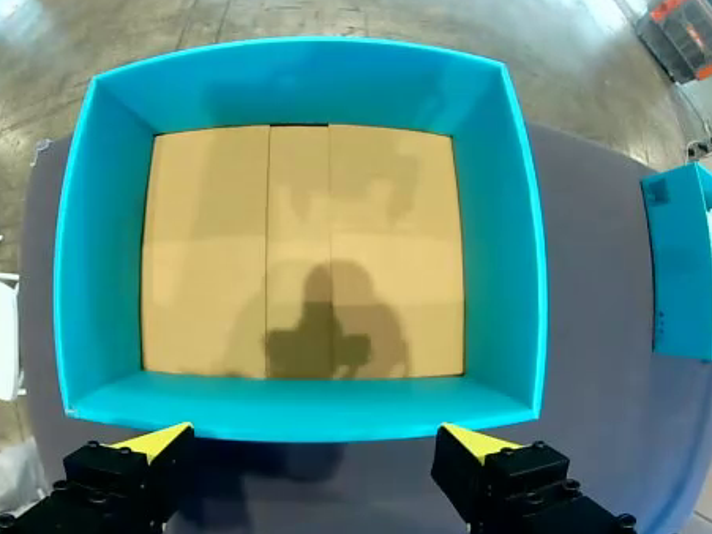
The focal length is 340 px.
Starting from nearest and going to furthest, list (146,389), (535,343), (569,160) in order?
1. (535,343)
2. (146,389)
3. (569,160)

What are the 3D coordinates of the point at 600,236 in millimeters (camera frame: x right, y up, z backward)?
(366, 56, -398)

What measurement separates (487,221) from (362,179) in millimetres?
138

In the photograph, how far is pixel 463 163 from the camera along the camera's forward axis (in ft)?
1.14

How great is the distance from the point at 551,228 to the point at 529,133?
0.14 m

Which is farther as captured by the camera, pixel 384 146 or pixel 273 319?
pixel 384 146

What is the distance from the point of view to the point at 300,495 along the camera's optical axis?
0.31 metres

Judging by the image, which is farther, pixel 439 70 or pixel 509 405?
pixel 439 70

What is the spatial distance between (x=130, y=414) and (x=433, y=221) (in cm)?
33.9

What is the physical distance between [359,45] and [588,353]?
45.8 centimetres

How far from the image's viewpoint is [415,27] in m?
1.22

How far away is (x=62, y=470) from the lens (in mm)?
267

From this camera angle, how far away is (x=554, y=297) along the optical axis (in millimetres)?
375

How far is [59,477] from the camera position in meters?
0.26

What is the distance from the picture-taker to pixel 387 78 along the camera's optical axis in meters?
0.27

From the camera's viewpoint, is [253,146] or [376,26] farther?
[376,26]

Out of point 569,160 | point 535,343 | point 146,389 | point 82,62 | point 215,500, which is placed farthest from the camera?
point 82,62

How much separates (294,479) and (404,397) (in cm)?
17.3

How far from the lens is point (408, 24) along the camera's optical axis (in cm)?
121.6

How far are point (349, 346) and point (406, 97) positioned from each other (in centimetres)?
26.0

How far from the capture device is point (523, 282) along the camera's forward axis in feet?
0.80

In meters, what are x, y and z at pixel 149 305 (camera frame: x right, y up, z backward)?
(-0.224, -0.038, -0.311)

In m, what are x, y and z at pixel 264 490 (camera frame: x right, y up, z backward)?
(-0.099, -0.253, -0.307)
